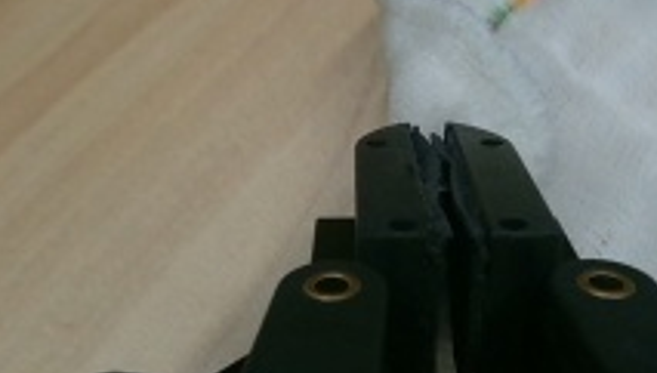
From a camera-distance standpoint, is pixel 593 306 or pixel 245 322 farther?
pixel 245 322

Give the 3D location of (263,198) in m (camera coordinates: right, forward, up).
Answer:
(-0.014, 0.154, -0.003)

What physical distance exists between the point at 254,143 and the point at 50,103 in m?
0.054

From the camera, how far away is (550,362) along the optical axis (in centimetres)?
7.8

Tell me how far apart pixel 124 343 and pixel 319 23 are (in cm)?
9.2

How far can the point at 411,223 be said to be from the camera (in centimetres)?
8.6

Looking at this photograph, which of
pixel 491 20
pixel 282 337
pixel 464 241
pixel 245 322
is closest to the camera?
pixel 282 337

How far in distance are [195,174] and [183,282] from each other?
0.087 ft

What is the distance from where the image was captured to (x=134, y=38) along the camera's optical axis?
18.1cm

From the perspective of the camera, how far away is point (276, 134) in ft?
0.533

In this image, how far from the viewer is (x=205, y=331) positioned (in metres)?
0.141

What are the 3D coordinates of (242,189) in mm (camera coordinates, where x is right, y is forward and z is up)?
(-19, 156, -1)

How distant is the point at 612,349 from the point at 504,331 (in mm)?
21

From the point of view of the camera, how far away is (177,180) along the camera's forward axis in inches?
6.26

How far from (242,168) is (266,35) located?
3.9 centimetres

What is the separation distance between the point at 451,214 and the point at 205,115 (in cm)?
8.8

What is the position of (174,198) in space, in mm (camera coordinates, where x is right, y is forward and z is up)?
(-35, 157, -3)

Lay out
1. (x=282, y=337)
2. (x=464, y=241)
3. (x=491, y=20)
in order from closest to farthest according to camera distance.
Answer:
(x=282, y=337), (x=464, y=241), (x=491, y=20)

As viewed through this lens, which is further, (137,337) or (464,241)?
(137,337)

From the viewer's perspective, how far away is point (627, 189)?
0.146m

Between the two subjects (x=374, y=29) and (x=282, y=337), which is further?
(x=374, y=29)

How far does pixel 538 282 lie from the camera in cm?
8.1

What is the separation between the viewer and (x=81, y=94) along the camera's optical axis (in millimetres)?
174
